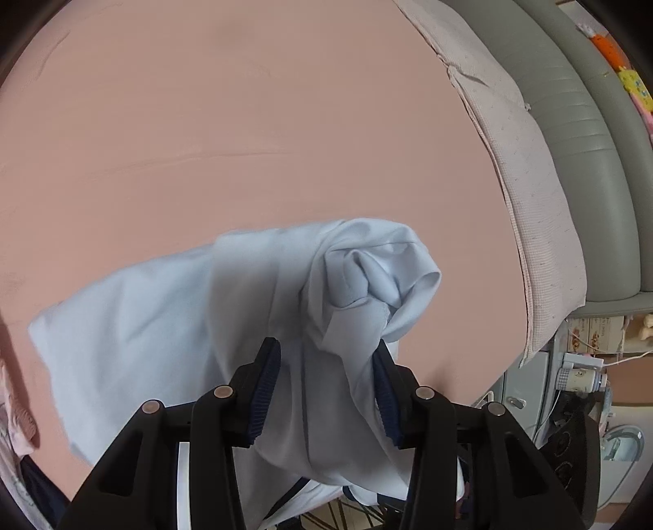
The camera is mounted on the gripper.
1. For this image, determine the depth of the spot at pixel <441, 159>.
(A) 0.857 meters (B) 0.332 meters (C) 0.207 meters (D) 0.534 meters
C
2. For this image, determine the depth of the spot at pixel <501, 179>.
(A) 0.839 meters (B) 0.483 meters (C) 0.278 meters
C
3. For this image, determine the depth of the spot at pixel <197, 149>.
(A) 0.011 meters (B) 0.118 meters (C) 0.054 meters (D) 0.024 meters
B
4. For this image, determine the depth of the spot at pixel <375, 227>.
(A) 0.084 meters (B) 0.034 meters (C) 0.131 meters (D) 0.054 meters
C
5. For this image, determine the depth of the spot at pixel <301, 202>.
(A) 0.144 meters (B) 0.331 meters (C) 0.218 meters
A
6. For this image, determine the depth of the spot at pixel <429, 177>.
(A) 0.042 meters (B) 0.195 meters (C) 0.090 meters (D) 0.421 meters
B
